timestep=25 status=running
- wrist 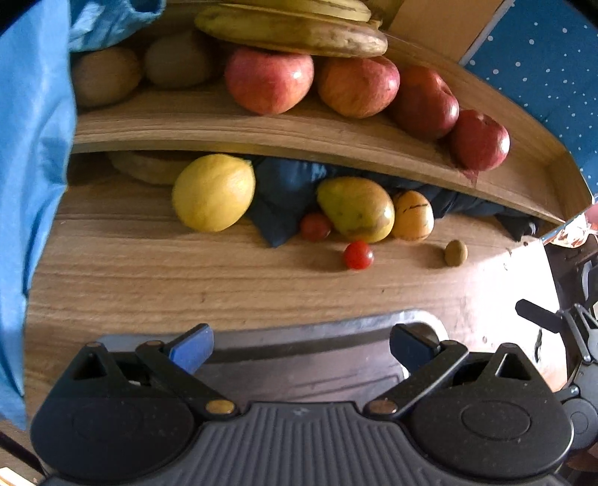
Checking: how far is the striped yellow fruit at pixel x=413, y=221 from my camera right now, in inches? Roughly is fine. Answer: Approximately 9 inches
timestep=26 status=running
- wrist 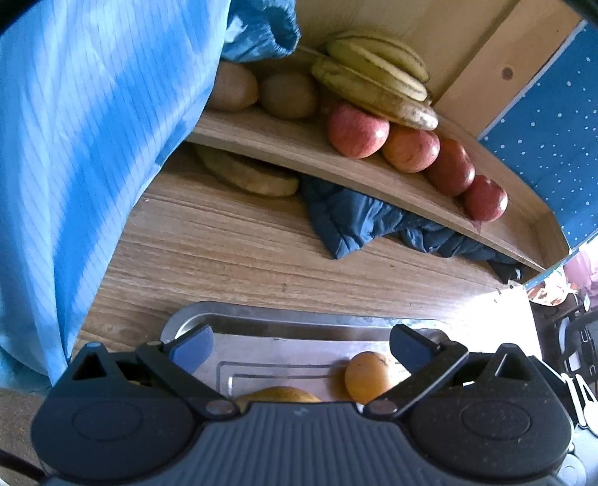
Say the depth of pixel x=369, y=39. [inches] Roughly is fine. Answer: Approximately 8 inches
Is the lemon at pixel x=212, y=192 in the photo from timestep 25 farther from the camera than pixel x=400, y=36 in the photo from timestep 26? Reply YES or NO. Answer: NO
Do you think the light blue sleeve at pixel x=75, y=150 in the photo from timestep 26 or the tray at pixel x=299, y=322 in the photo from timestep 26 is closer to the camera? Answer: The light blue sleeve
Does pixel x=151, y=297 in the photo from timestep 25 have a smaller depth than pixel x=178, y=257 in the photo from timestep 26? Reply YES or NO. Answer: YES
